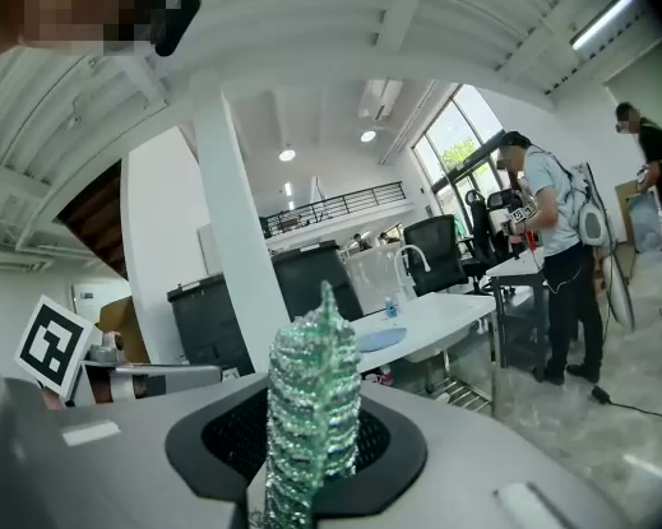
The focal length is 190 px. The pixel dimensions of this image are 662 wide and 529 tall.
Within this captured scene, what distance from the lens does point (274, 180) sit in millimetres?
6094

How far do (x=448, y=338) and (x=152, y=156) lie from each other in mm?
2779

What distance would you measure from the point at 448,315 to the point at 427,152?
642.8cm

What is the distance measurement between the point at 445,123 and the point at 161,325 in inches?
274.62

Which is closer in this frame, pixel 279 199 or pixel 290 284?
pixel 290 284

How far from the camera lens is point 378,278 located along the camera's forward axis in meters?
1.493

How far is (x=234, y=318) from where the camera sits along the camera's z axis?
42.33 inches

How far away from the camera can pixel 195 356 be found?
100.1cm

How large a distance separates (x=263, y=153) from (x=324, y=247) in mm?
6180

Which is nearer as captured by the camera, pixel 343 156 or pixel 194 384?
pixel 194 384

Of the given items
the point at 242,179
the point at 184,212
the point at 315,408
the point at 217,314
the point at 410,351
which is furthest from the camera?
the point at 184,212

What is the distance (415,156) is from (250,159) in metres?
5.380

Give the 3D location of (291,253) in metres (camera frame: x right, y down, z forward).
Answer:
(-0.232, -0.070, 1.126)

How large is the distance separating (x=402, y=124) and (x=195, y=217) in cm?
599.4

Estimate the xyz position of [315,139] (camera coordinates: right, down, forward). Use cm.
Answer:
(-39.9, -406.5, 574.1)

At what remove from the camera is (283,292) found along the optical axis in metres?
1.137

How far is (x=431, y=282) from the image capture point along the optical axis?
1524 mm

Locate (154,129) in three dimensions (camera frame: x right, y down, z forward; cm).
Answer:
(-125.9, -106.2, 93.3)

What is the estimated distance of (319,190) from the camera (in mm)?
6339

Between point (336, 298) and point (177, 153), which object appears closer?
point (336, 298)

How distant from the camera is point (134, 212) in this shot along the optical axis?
40.37 inches

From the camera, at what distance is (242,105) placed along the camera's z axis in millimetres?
3696

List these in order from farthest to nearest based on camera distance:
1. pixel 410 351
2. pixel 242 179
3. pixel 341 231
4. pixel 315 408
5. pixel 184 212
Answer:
pixel 341 231 > pixel 184 212 > pixel 242 179 > pixel 410 351 > pixel 315 408
